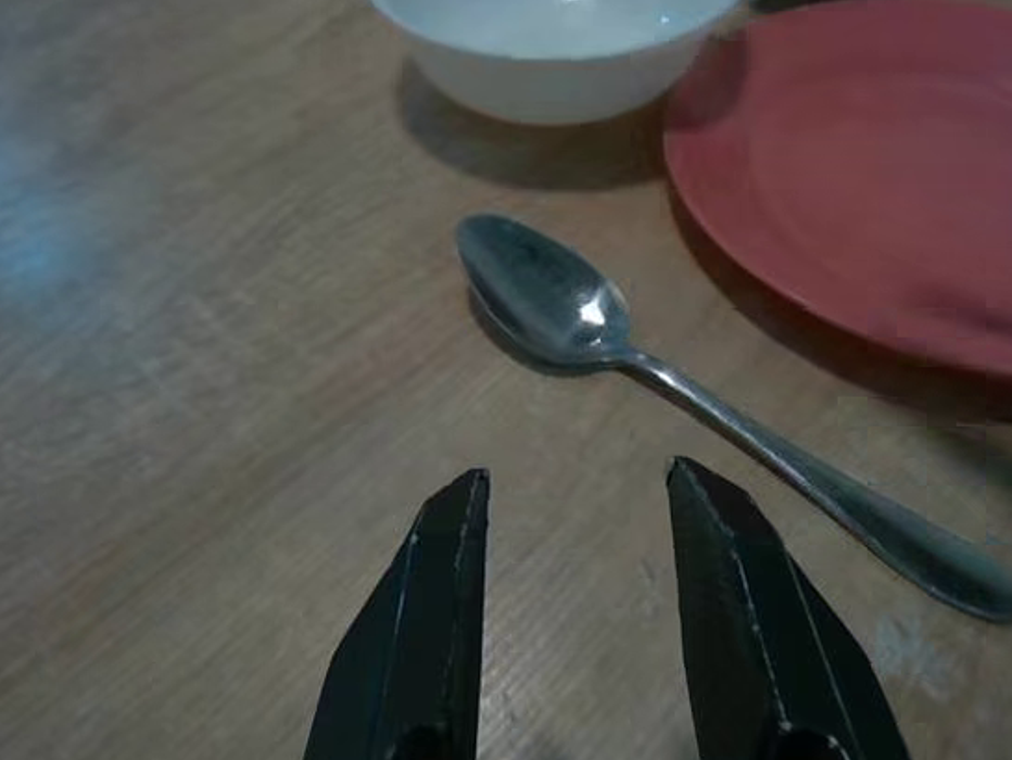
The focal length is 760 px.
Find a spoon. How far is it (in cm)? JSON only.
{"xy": [538, 295], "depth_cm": 24.5}
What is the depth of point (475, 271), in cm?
24.8
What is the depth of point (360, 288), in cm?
27.0
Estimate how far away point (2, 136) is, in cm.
32.9
